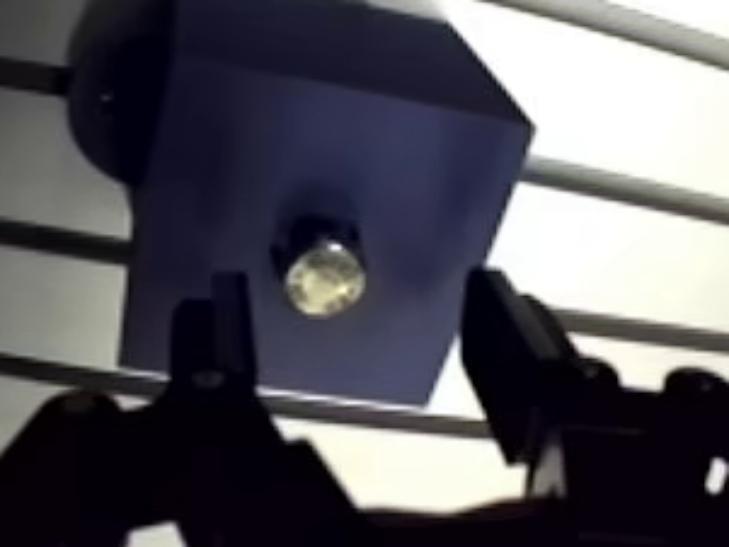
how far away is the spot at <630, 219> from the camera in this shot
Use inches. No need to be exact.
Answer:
11 inches.
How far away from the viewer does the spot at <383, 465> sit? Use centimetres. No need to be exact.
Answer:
33 centimetres.
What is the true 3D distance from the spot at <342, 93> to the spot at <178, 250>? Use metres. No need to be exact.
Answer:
0.05 metres.
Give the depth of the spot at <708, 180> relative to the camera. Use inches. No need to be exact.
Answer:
11 inches.
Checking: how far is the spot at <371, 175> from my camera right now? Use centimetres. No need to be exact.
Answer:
19 centimetres.
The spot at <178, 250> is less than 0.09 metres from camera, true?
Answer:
No.
